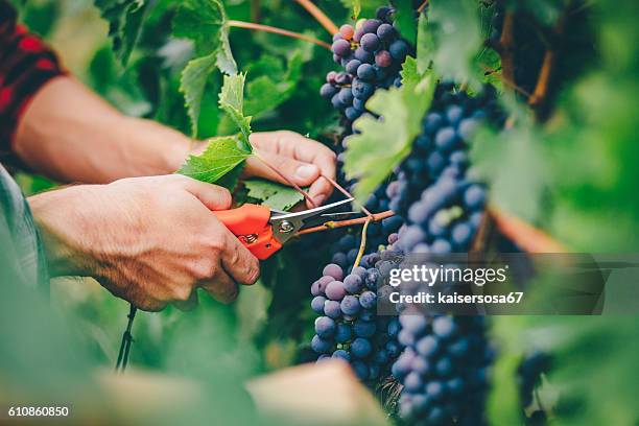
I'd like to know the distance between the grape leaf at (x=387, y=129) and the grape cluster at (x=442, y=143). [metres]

Measured in 3D, the distance from the grape leaf at (x=387, y=129) to the grape cluster at (x=442, y=143) is 0.030 metres.

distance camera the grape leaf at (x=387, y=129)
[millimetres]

Relative to the camera, the grape leaf at (x=387, y=129) sits at a depth of 484 millimetres.

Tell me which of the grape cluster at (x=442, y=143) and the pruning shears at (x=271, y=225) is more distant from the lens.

Of the two, the grape cluster at (x=442, y=143) and the pruning shears at (x=271, y=225), the farther is the pruning shears.

